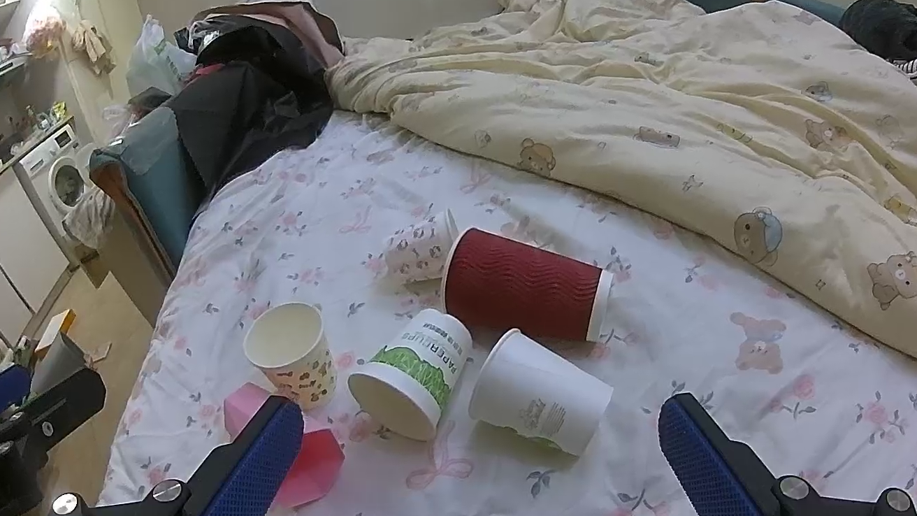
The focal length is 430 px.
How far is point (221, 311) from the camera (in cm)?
42.9
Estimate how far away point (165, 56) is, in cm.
82.3
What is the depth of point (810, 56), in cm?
46.8
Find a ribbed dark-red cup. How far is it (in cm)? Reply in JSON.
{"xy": [523, 284], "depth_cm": 32.6}
